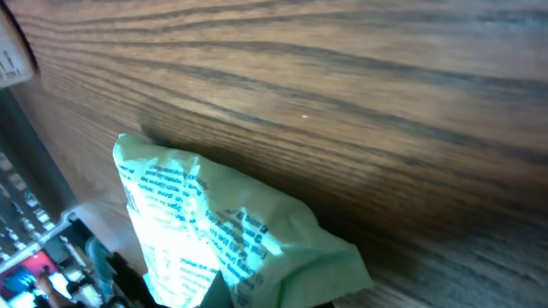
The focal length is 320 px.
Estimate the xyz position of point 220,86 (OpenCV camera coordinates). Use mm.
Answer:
(-15, -19, 90)

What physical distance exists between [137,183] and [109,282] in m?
0.448

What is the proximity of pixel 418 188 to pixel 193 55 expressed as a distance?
2.71 inches

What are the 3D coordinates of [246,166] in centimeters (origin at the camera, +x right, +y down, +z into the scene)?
(-0.9, 0.4, 10.1)

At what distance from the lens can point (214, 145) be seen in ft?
0.357

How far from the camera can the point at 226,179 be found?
0.314 ft

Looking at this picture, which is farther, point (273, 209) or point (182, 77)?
point (182, 77)

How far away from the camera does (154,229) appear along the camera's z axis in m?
0.120

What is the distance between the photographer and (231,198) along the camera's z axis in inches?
3.41

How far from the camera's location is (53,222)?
0.521 meters

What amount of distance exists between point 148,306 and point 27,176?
0.263 meters

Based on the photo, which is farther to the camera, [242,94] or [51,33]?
[51,33]

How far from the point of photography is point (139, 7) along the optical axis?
0.100 meters

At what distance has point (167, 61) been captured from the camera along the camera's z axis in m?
0.104

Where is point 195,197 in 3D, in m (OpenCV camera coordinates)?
(-0.023, 0.013, 0.096)

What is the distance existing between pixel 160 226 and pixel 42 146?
1.538 ft

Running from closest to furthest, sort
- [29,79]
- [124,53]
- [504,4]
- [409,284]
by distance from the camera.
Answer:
[504,4]
[409,284]
[124,53]
[29,79]

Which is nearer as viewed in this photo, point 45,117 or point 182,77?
point 182,77

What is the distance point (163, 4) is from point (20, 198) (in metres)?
0.523

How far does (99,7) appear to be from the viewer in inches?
4.65

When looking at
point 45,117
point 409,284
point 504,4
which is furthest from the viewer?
point 45,117

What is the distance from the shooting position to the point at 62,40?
0.550 feet

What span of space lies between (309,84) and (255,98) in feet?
0.062
